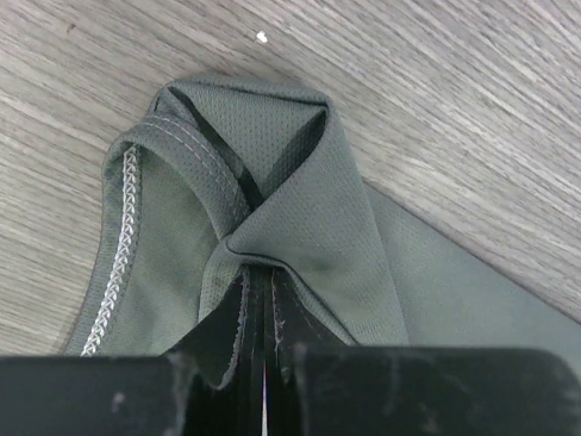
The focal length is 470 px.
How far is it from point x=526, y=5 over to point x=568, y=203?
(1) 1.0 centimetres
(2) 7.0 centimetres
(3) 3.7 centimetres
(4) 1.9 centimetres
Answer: 2
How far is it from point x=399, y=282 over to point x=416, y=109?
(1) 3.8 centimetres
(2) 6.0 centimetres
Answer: 2
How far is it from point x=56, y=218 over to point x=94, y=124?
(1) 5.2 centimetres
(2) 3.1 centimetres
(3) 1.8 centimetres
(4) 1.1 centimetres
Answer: 2
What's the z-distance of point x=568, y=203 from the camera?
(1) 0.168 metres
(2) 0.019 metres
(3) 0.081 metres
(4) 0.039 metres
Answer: 1
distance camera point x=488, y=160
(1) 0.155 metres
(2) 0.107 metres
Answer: 1
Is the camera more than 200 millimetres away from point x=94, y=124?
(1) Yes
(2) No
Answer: 2
